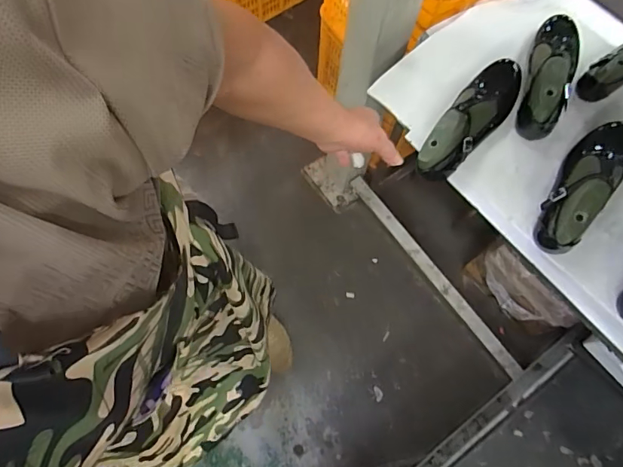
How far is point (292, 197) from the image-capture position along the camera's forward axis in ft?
4.99

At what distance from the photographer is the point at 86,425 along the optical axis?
25.2cm

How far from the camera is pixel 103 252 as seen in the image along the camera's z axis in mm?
193

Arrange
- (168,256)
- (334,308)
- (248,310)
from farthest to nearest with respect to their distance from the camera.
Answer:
(334,308), (248,310), (168,256)

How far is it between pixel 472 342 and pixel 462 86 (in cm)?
80.3

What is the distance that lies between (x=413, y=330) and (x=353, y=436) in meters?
0.35

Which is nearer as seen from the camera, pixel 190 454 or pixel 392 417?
pixel 190 454

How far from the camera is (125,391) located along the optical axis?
281 millimetres

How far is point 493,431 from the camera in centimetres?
99.1

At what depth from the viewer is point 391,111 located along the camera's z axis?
0.88 metres

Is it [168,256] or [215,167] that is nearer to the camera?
[168,256]

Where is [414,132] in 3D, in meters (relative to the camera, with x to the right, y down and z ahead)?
(0.191, -0.187, 0.846)

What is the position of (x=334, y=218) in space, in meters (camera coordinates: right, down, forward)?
(0.075, -0.048, 1.485)

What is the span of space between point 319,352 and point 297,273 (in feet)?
0.84

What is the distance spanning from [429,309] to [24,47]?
1352 millimetres

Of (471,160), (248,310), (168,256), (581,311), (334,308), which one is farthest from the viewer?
(334,308)

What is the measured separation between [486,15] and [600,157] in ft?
1.15

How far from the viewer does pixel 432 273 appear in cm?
138.8

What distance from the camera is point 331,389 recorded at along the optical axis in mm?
1300

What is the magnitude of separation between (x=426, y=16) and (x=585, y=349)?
2.668 feet

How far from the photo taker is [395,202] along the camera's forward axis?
4.846ft

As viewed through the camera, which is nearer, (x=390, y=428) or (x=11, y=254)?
(x=11, y=254)

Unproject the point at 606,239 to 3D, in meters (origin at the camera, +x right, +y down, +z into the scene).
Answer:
(0.470, 0.010, 0.749)
